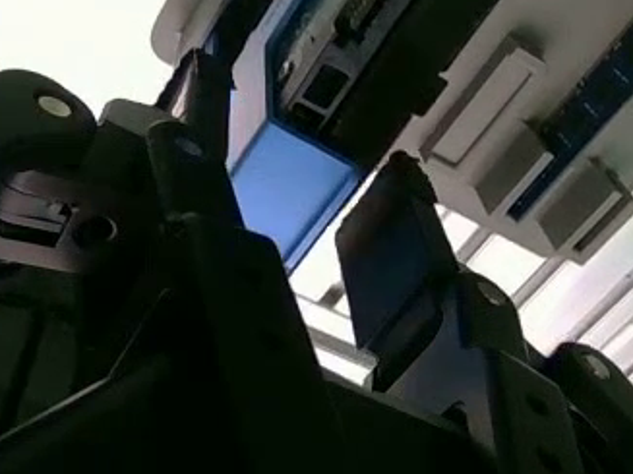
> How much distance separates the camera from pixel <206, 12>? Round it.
The camera is 0.27 m from pixel <206, 12>.
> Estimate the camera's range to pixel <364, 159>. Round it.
Pixel <364, 159> sits about 0.15 m away.
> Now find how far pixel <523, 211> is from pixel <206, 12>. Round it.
Estimated: 0.15 m.
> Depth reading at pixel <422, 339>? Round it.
0.12 m, roughly.
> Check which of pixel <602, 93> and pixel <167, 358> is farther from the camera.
Pixel <602, 93>, by depth.
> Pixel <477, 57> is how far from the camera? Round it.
About 0.30 m from the camera.
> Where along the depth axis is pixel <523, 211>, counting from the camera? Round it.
0.31 m.
